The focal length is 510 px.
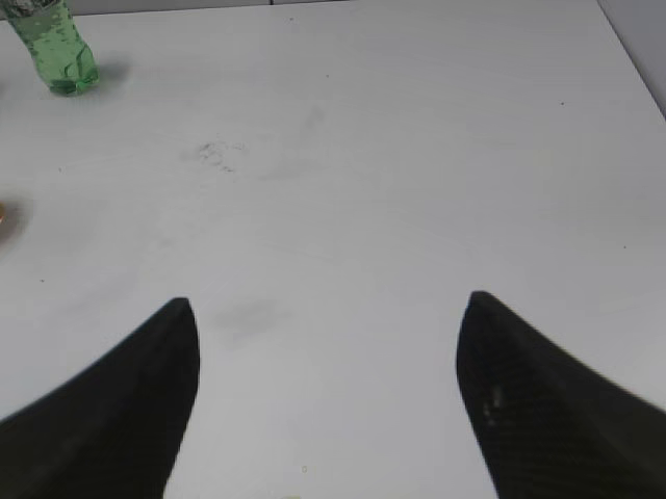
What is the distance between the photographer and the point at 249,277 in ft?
1.31

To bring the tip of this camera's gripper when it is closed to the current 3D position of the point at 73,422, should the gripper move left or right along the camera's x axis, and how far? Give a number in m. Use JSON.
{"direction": "left", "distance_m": 0.035}

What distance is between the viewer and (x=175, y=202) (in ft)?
1.49

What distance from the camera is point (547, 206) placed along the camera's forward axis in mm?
423

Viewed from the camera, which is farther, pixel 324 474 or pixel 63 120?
pixel 63 120

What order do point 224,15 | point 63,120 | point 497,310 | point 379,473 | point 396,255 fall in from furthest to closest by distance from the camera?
point 224,15 > point 63,120 > point 396,255 > point 379,473 > point 497,310

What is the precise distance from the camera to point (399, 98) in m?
0.52

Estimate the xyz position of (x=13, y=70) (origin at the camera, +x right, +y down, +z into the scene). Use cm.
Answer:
(-37.8, -18.8, 60.2)

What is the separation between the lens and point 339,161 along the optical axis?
1.547 ft

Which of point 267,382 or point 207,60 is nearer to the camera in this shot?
point 267,382

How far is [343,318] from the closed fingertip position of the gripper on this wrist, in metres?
0.25

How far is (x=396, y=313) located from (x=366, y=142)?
183 mm

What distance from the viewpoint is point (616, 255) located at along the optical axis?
1.280 ft

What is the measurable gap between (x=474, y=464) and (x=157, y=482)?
260mm

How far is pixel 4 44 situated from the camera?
0.64 m

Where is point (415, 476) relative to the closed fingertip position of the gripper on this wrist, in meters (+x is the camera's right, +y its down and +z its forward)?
(0.049, 0.121, 0.185)

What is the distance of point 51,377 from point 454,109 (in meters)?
0.41

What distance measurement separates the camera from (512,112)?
1.624ft

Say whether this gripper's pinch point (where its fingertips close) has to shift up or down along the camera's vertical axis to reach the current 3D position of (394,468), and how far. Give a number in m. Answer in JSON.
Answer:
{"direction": "down", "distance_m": 0.118}

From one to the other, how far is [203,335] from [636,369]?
0.29 metres

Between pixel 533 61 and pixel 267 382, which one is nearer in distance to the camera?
pixel 267 382

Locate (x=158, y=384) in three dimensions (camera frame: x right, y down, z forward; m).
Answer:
(-0.032, 0.028, 0.093)

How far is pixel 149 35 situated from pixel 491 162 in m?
0.44

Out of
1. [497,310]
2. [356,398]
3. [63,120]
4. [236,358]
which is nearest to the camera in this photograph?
[497,310]

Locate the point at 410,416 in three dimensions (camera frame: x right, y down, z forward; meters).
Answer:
(0.048, 0.119, 0.327)

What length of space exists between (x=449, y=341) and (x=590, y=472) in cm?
29.3

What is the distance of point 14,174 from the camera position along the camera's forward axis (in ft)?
1.61
